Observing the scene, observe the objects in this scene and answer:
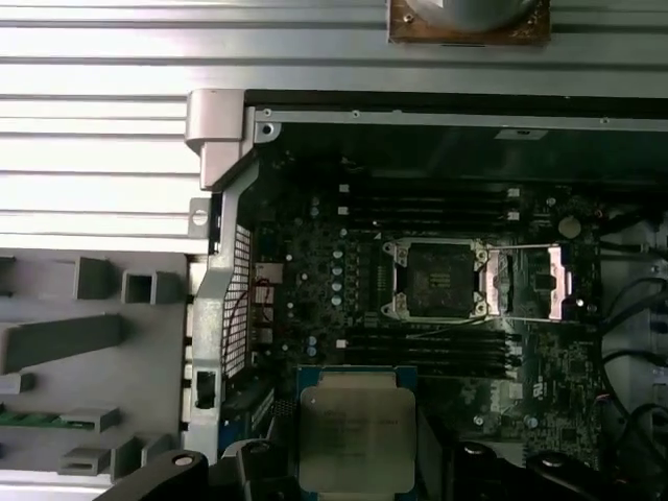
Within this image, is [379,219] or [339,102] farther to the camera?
[379,219]

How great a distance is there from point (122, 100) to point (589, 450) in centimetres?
54.6

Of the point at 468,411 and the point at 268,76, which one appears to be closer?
the point at 468,411

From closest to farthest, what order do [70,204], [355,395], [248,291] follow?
[355,395] < [248,291] < [70,204]

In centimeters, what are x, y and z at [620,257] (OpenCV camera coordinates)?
(26.7, 0.2, 38.0)

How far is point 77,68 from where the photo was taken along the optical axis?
1.377ft

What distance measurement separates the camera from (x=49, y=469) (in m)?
0.381

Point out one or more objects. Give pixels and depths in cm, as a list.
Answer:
- held cpu [354,432]: 15.0 cm
- cpu socket [432,281]: 36.8 cm

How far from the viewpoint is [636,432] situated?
342 mm

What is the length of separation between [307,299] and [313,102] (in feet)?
0.618

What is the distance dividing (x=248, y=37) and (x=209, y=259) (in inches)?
11.15

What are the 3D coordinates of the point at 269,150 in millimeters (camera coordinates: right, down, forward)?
(-38, -64, 255)

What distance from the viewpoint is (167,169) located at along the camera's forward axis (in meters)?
0.407

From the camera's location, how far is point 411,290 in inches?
14.43

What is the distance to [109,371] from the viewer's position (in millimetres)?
387

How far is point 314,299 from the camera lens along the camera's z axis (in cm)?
37.2

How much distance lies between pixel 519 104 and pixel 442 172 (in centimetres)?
13.4

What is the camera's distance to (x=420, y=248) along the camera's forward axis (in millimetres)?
370
